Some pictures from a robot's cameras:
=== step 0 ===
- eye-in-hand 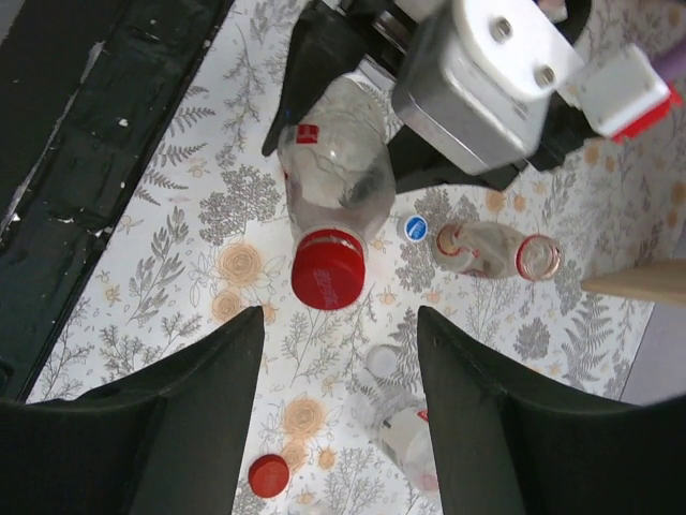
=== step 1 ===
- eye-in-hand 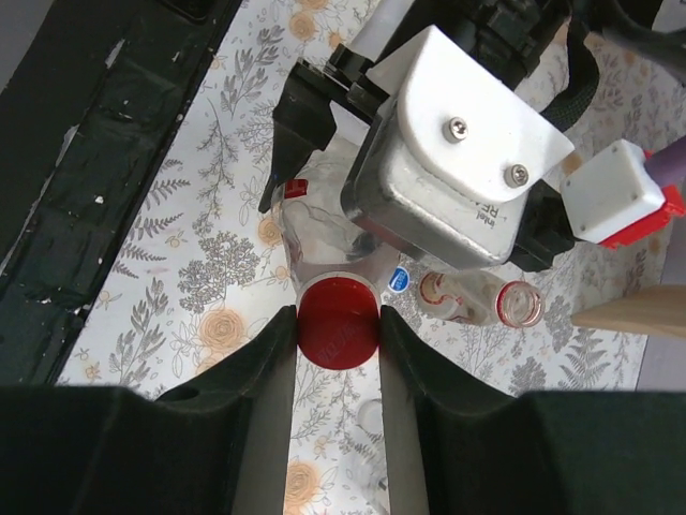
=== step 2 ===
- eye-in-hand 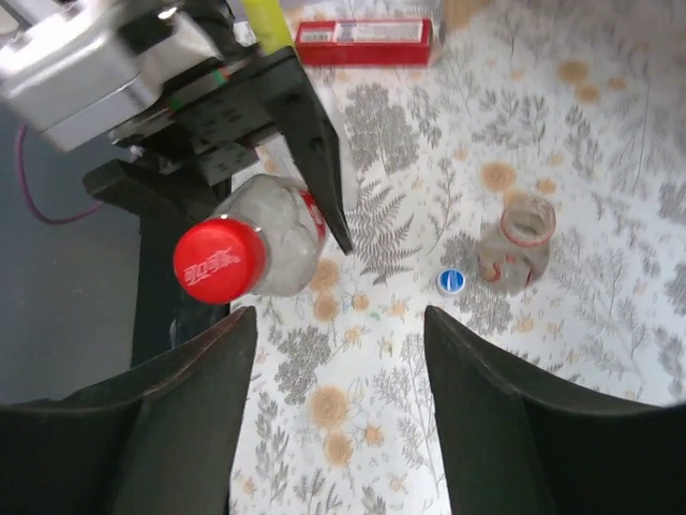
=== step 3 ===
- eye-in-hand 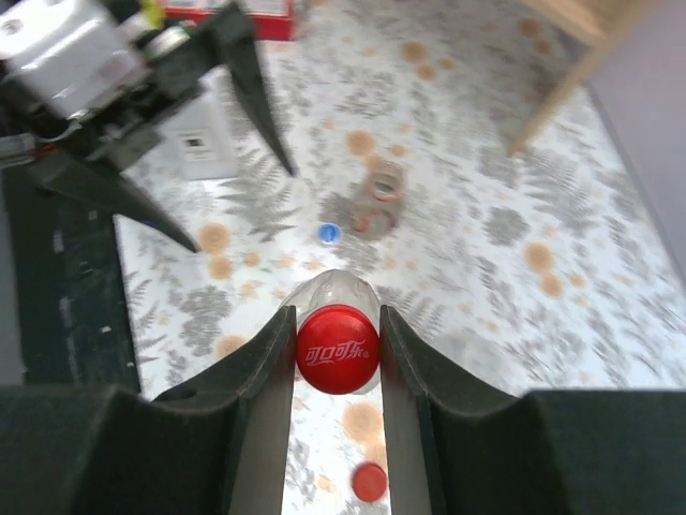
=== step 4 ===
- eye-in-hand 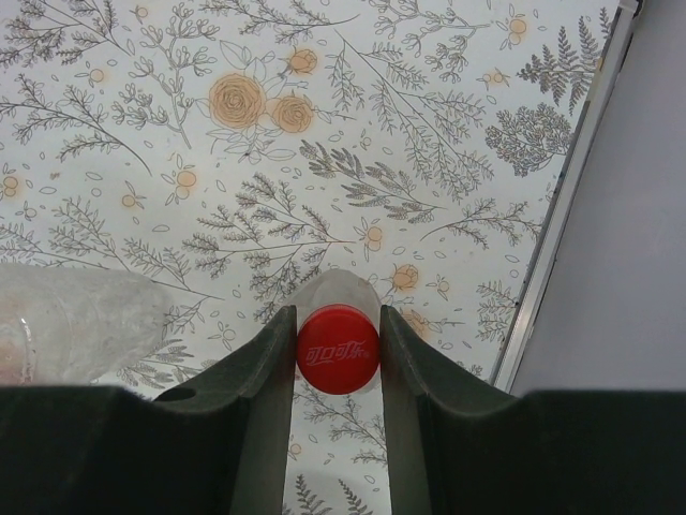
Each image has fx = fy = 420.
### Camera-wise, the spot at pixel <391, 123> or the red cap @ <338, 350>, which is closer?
red cap @ <338, 350>

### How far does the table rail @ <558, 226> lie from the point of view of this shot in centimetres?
32.8

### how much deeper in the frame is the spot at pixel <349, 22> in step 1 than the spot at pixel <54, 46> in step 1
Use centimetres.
10.5

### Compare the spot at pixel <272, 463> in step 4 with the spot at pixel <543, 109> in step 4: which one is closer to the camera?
spot at pixel <272, 463> in step 4

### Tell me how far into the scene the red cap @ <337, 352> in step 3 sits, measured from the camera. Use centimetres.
13.3

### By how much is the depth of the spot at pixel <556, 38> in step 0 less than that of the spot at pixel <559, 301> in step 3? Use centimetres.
42.2

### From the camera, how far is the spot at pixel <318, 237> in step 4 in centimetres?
30.3

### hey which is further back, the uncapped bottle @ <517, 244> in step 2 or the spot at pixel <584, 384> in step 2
spot at pixel <584, 384> in step 2

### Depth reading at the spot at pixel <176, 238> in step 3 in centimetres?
29.6

